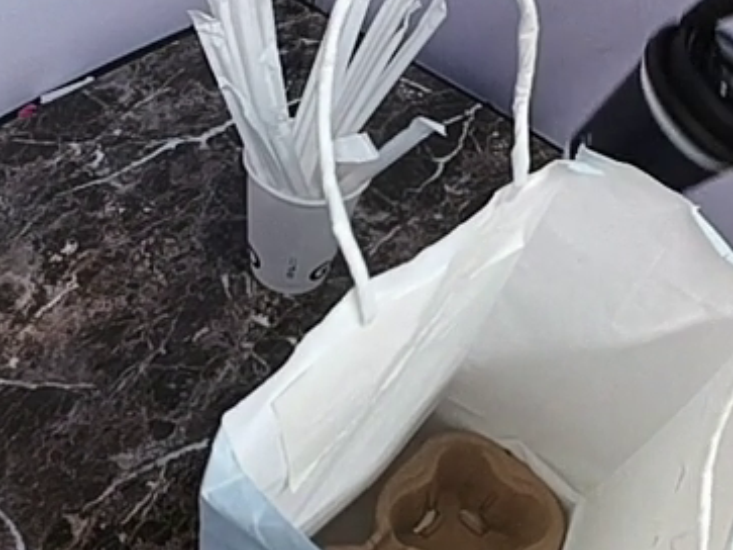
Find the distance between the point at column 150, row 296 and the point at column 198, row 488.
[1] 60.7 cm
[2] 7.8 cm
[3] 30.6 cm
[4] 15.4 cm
4
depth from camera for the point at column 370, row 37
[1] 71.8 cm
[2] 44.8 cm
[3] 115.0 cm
2
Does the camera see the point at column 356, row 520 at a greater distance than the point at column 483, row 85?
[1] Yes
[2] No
2
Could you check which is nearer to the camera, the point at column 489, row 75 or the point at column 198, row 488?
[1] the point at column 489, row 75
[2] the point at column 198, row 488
2
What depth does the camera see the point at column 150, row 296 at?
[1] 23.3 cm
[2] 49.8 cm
2
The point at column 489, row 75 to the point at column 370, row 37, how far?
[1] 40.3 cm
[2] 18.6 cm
1
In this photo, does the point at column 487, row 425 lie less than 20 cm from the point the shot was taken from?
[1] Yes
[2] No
2
